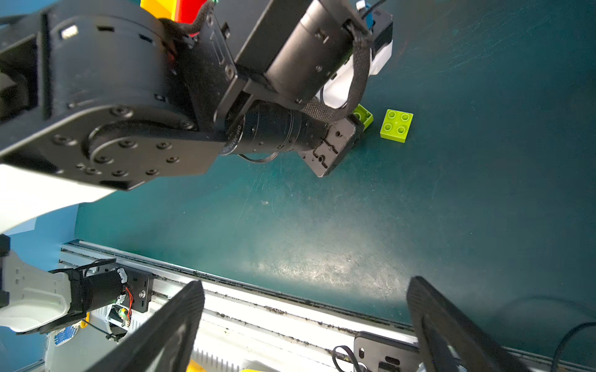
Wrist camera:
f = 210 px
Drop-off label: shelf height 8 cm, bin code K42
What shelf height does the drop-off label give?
8 cm
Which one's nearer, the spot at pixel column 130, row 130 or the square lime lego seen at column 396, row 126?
the spot at pixel column 130, row 130
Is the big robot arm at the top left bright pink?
No, it's black.
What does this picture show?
A black robot arm reaches over a dark green work surface with lime green toy bricks near its end, while the dark fingers of another gripper show at the bottom edge.
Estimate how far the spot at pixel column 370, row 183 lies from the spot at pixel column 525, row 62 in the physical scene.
8.4 in
